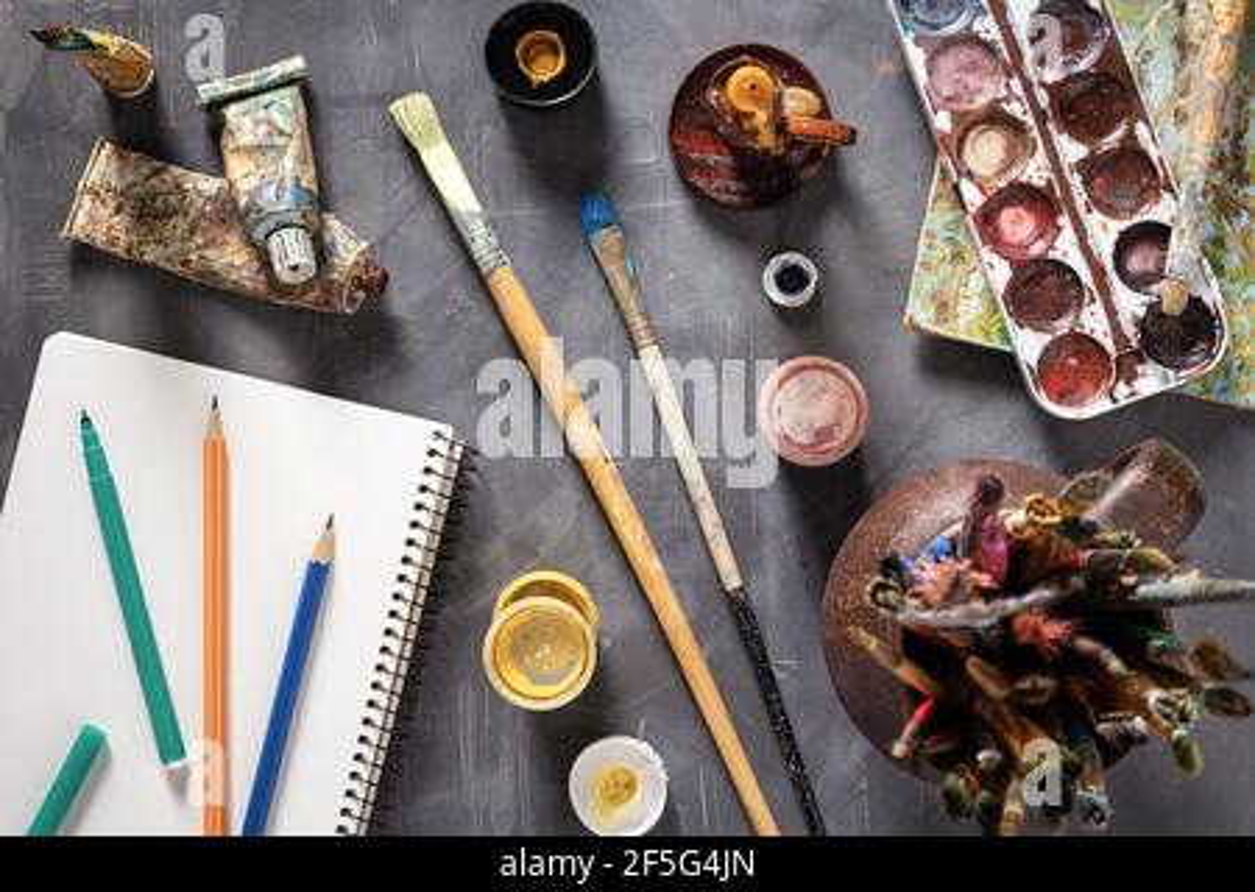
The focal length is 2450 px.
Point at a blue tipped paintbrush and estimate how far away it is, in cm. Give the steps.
Pixel: (693, 478)
Opposite edges: (592, 193), (821, 834)
Apparent size = √((821 − 592)² + (834 − 193)²) = 681 px
Real size ≈ 23.7 cm
Depth = focal length × real size ÷ apparent size = 2450 × 23.7 ÷ 681 = 85.3 cm
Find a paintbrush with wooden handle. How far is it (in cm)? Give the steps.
Pixel: (581, 439)
Opposite edges: (408, 98), (776, 834)
Apparent size = √((776 − 408)² + (834 − 98)²) = 823 px
Real size ≈ 28.5 cm
Depth = focal length × real size ÷ apparent size = 2450 × 28.5 ÷ 823 = 84.8 cm
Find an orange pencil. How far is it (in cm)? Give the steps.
Pixel: (216, 620)
Opposite edges: (216, 397), (216, 832)
Apparent size = 832 − 397 = 435 px
Real size ≈ 14.9 cm
Depth = focal length × real size ÷ apparent size = 2450 × 14.9 ÷ 435 = 83.9 cm
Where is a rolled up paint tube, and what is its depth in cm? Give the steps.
Pixel: (204, 232)
Opposite edges: (79, 188), (377, 294)
Apparent size = √((377 − 79)² + (294 − 188)²) = 316 px
Real size ≈ 11.0 cm
Depth = focal length × real size ÷ apparent size = 2450 × 11.0 ÷ 316 = 85.3 cm
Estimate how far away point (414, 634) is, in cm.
84.3
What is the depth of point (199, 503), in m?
0.847
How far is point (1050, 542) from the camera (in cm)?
69.2
